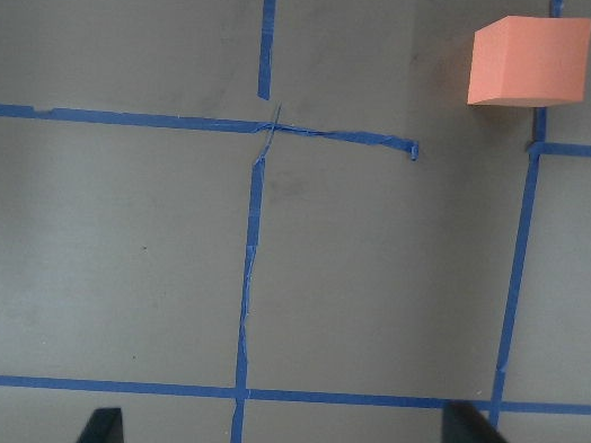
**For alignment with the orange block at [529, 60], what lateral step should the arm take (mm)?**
right by 196 mm

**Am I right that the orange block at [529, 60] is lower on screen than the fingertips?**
no

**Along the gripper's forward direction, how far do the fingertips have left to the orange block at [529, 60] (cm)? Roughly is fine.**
24 cm

